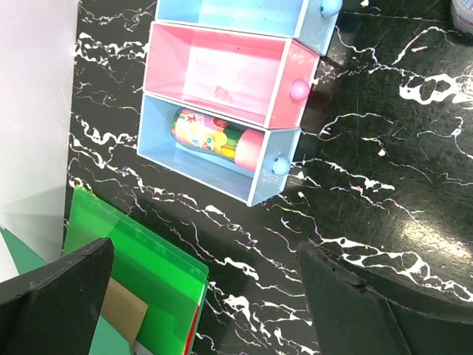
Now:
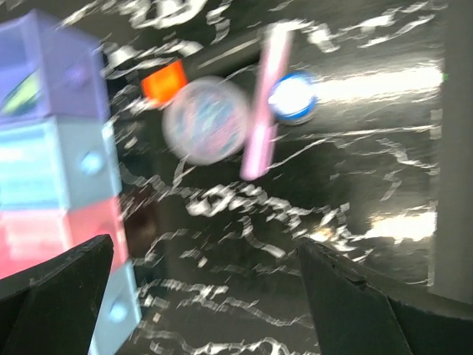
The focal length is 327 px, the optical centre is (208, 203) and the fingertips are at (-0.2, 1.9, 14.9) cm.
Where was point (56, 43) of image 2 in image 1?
out of view
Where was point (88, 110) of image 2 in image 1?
out of view
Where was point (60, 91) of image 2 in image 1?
out of view
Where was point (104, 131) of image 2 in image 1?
out of view
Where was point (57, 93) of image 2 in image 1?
out of view
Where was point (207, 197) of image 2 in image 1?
[430, 82]
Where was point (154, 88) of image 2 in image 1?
out of view
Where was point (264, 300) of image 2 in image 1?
[434, 211]
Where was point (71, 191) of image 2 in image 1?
[303, 23]
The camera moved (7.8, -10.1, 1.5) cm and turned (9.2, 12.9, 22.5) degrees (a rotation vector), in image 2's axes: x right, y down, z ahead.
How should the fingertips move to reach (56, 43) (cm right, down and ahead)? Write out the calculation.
Same point in image 1: out of view, so can't triangulate
Depth by eye ~ 25.8 cm
Right of the camera ~ -12.2 cm
Down from the camera ~ -12.8 cm
From the fingertips = (right, down, depth) - fingertips = (-12.2, -12.8, 25.8) - (-0.2, 1.9, 14.9) = (-12.0, -14.7, 10.9) cm
Would the fingertips close on that exact spot? no
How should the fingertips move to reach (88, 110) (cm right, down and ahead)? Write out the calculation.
Same point in image 1: out of view, so can't triangulate
Depth by eye ~ 29.1 cm
Right of the camera ~ -10.9 cm
Down from the camera ~ -8.3 cm
From the fingertips = (right, down, depth) - fingertips = (-10.9, -8.3, 29.1) - (-0.2, 1.9, 14.9) = (-10.7, -10.2, 14.2) cm
Would the fingertips close on that exact spot? no
